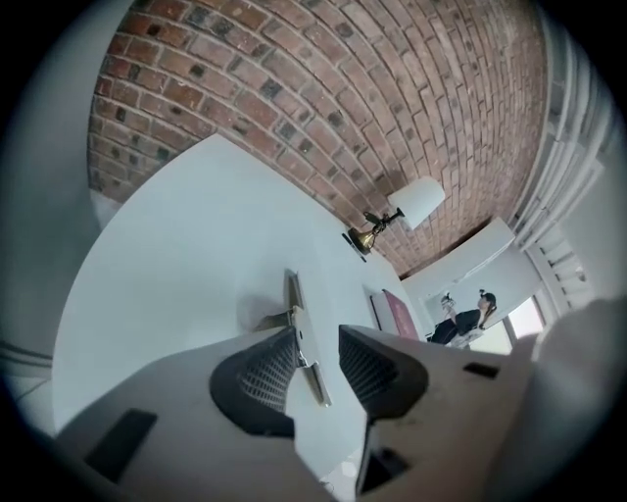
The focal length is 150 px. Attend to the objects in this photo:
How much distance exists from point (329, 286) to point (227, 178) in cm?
27.6

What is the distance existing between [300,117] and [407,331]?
62.6cm

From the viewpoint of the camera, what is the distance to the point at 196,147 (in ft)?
0.655

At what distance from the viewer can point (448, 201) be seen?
2.110 ft

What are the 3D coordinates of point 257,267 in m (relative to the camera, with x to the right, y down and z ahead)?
(-0.073, 0.021, 0.180)

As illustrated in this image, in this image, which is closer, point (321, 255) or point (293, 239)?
point (293, 239)

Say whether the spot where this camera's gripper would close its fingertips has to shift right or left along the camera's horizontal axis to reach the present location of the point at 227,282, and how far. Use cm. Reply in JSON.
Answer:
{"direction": "left", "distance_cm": 9.9}

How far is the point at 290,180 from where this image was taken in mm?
438

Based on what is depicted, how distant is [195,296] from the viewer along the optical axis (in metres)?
0.108

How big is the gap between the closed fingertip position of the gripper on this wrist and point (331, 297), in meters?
0.155

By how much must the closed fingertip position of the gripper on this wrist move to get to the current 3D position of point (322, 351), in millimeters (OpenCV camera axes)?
(3, 82, 65)

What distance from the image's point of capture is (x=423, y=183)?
0.411 meters

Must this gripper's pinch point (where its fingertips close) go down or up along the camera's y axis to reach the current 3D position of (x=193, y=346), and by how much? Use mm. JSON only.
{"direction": "down", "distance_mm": 23}

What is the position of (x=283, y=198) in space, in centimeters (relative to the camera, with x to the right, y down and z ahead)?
(-7.5, -12.8, 34.2)

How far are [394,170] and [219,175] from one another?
0.552 metres

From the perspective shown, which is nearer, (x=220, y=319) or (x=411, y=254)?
(x=220, y=319)

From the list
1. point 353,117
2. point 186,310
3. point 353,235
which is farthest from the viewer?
point 353,235

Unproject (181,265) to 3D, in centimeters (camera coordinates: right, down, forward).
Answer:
(-12.6, 1.4, 11.1)

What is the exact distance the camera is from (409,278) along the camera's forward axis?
4.211 feet

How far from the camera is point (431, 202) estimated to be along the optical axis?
0.418 metres

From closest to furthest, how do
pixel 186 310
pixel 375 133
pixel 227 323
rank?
pixel 186 310, pixel 227 323, pixel 375 133

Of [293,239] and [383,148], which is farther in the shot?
[383,148]

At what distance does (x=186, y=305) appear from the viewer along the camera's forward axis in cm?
9.8

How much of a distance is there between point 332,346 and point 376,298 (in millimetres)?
224

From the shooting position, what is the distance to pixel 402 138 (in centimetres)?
37.0

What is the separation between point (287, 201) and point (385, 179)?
0.396 meters

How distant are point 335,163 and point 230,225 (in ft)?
1.254
